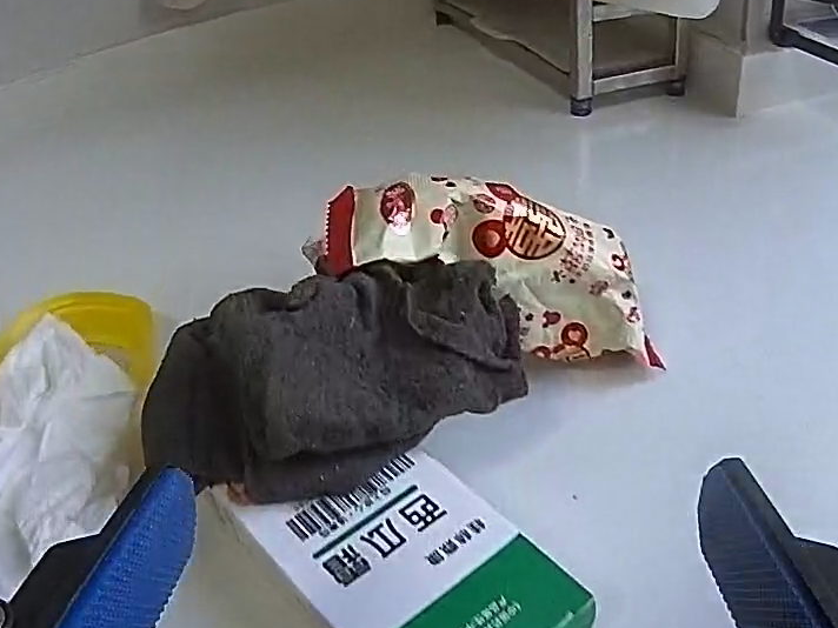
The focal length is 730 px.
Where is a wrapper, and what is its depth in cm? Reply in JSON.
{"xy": [526, 259], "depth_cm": 21.8}
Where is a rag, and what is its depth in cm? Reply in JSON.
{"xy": [350, 388], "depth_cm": 17.3}
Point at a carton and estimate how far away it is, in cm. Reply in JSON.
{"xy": [444, 588], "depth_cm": 15.7}
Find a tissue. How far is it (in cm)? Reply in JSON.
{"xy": [44, 435], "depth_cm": 20.1}
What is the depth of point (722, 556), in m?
0.102
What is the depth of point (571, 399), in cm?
23.6
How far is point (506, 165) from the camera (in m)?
0.363
